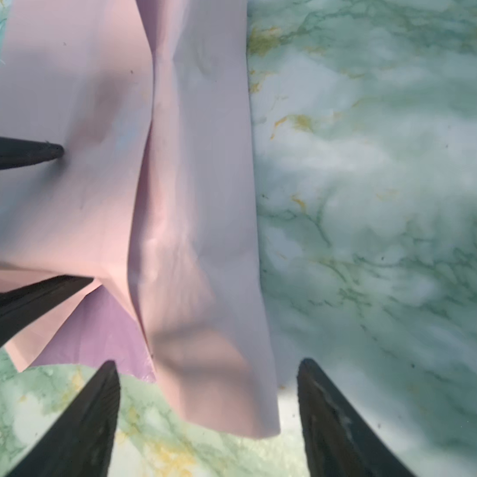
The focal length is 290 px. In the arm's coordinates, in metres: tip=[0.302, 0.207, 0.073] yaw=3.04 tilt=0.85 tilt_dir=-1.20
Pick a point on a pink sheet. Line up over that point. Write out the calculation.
Pink sheet: at (124, 48)
Spot straight below the gripper: (223, 364)
Offset right in the picture ~ -0.022 m
Offset up in the picture ~ 0.109 m
Picture right, in the arm's axes = (cos(yaw), sin(yaw)) = (cos(3.04), sin(3.04)) = (-0.995, 0.101)
Picture up, in the arm's axes = (-sin(yaw), cos(yaw)) = (-0.101, -0.995)
Move = offset right * picture right + offset up * picture up = -0.022 * (-0.995, 0.101) + 0.109 * (-0.101, -0.995) = (0.011, -0.111) m
New position = tip + move = (0.302, 0.207) + (0.011, -0.111) = (0.313, 0.096) m
Distance to move = sqrt(0.011**2 + (-0.111)**2) = 0.112 m
Lined up to begin with (within 0.02 m)? 0.112 >= 0.02, so no
